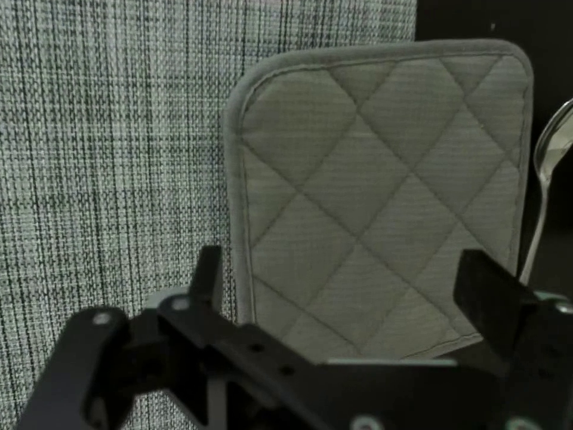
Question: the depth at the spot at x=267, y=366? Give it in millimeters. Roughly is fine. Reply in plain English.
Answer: That's 85 mm.

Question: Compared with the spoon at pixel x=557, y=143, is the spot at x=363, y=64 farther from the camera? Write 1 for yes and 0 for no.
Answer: 0

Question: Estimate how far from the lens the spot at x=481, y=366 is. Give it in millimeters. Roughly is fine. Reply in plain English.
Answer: Close to 349 mm.

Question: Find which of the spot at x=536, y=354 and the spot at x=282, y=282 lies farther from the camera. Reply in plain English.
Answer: The spot at x=282, y=282 is more distant.

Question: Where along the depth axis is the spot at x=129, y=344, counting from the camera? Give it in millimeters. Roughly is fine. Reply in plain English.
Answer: It's about 106 mm away.

